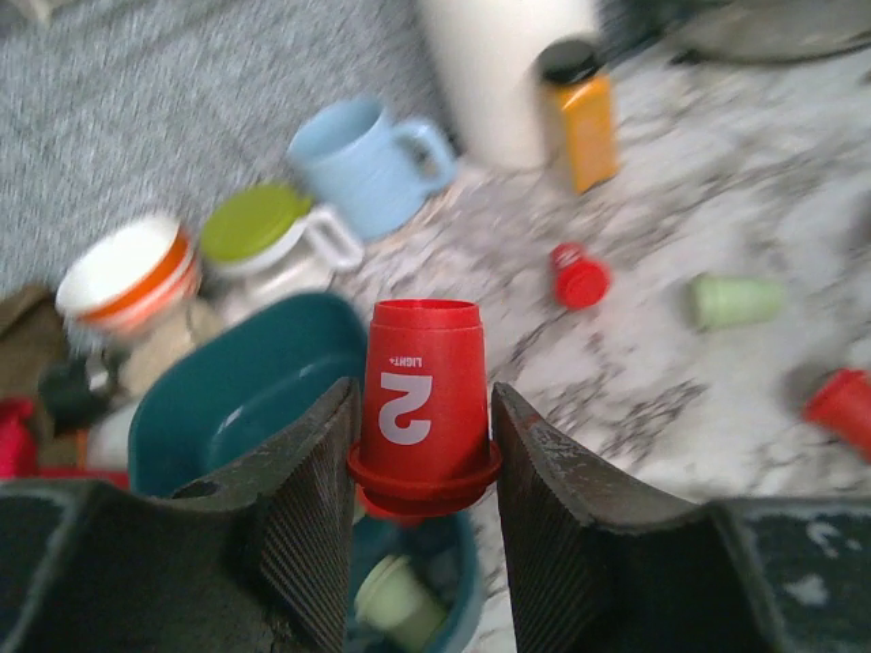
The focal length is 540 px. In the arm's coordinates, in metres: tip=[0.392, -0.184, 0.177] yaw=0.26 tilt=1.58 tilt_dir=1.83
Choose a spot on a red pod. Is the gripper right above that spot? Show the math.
Red pod: at (425, 459)
Where the gripper would land: (412, 392)
Error right in the image ~ 0.010 m
Error up in the image ~ -0.031 m
Image right, in the arm's axes = (cos(yaw), sin(yaw)) = (cos(0.26), sin(0.26)) = (0.966, 0.257)
Image up, in the arm's axes = (-sin(yaw), cos(yaw)) = (-0.257, 0.966)
Move = error right * image right + error up * image up = 0.010 * (0.966, 0.257) + (-0.031) * (-0.257, 0.966) = (0.018, -0.027) m
Target = tip + move = (0.392, -0.184) + (0.018, -0.027) = (0.410, -0.211) m
Distance to move = sqrt(0.018**2 + (-0.027)**2) = 0.032 m
Lined up (within 0.02 m)? 0.032 >= 0.02, so no
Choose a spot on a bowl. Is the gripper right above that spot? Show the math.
Bowl: at (249, 381)
Where the gripper would land: (412, 392)
Error right in the image ~ -0.179 m
Error up in the image ~ 0.135 m
Image right, in the arm's axes = (cos(yaw), sin(yaw)) = (cos(0.26), sin(0.26)) = (0.966, 0.257)
Image up, in the arm's axes = (-sin(yaw), cos(yaw)) = (-0.257, 0.966)
Move = error right * image right + error up * image up = -0.179 * (0.966, 0.257) + 0.135 * (-0.257, 0.966) = (-0.208, 0.084) m
Target = tip + move = (0.392, -0.184) + (-0.208, 0.084) = (0.184, -0.100) m
Distance to move = sqrt((-0.208)**2 + 0.084**2) = 0.224 m
Lined up (within 0.02 m)? 0.224 >= 0.02, so no
